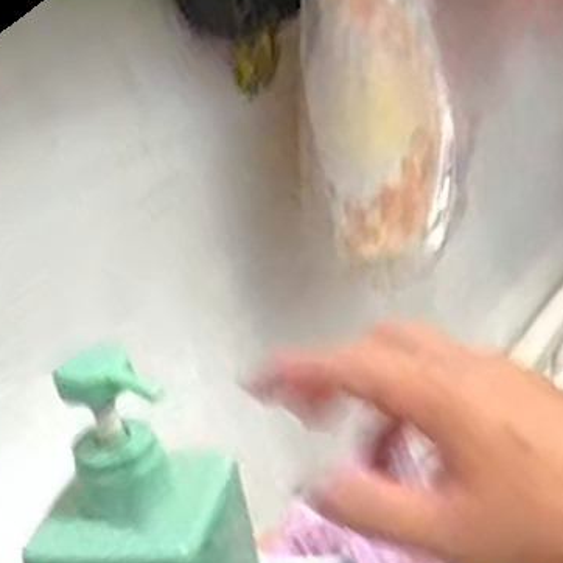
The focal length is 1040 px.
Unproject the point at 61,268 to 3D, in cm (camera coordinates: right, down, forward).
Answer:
(-13.0, -0.7, 63.2)

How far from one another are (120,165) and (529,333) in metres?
0.78

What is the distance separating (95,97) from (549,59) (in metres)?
0.80

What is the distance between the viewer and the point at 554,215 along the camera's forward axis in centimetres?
133.4

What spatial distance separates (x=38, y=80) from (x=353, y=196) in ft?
0.66

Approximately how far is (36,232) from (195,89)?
137mm

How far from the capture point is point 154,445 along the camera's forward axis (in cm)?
40.8

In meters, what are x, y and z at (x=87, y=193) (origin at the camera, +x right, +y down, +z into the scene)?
(-0.114, -0.051, 0.637)

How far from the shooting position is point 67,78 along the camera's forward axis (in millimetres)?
625

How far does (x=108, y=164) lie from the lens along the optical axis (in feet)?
2.11

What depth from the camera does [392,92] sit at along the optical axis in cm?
67.8

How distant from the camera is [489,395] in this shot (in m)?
0.30

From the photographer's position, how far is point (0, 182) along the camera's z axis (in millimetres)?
610

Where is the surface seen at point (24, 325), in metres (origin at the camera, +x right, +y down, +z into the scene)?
(-0.149, 0.027, 0.615)

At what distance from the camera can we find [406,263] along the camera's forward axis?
0.70 m

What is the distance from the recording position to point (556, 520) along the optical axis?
0.923 ft
